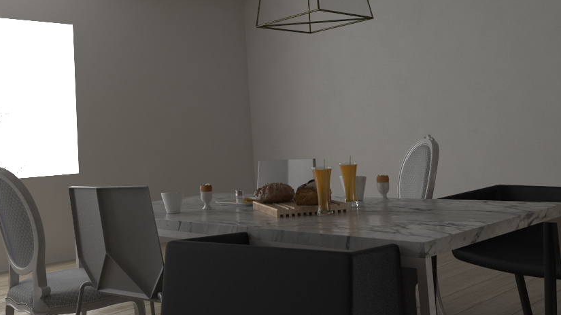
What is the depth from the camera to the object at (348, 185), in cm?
227.3
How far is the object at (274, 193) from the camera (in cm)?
233.4
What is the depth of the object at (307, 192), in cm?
215.7
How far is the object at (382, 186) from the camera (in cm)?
240.7
